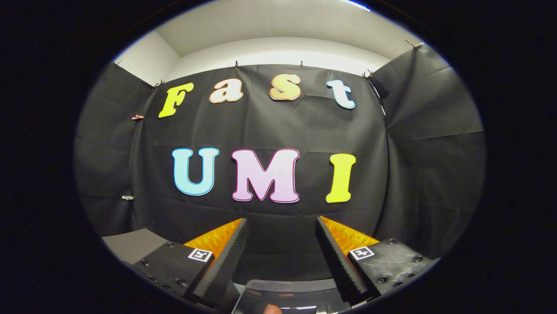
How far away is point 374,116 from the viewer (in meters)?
0.77

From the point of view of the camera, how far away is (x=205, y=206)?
2.250ft

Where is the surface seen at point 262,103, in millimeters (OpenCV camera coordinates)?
(-109, -398, 757)

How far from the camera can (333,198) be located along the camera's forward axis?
707 mm

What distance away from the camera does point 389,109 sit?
70.8cm

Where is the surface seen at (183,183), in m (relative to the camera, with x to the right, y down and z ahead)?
(-0.575, 0.138, 0.693)

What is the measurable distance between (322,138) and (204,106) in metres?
0.75

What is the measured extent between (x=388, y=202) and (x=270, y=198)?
2.405 feet

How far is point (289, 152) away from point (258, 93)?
46.0cm

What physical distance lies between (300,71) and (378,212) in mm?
1201

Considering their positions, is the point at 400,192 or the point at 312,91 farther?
the point at 312,91

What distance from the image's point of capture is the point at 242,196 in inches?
27.59

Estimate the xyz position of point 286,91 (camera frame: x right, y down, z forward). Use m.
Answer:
(0.032, -0.503, 0.773)

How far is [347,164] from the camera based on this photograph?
72.7 cm

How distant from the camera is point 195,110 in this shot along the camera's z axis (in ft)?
2.39

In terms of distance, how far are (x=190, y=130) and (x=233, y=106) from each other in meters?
0.31

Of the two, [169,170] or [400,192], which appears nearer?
[400,192]

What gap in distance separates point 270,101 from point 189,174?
680 mm

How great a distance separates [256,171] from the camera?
0.72m

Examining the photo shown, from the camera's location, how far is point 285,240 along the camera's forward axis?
66.5 cm
